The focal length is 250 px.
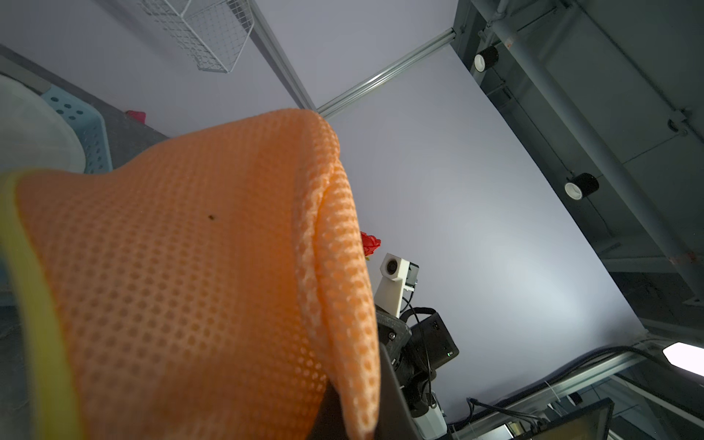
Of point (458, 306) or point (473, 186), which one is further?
point (473, 186)

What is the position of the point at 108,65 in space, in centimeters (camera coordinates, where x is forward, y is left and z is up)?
(49.9, 49.9, 28.8)

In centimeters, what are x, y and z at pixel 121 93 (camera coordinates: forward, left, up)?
(55.1, 52.2, 25.9)

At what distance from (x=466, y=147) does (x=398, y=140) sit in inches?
8.61

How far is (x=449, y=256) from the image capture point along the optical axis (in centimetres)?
75.7

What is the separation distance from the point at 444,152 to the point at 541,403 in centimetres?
69.7

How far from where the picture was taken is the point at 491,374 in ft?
2.254

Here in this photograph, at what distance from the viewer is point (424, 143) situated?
2.712 ft

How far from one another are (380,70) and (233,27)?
492 mm

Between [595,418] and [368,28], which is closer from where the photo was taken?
[595,418]

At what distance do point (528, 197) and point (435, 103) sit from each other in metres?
0.404

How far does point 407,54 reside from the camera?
854 millimetres

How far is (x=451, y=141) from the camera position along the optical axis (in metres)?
0.813

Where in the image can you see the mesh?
(183,266)

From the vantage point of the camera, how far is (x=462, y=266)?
74.5cm

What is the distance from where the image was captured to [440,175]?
80.1 cm

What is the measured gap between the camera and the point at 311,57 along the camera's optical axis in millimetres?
683
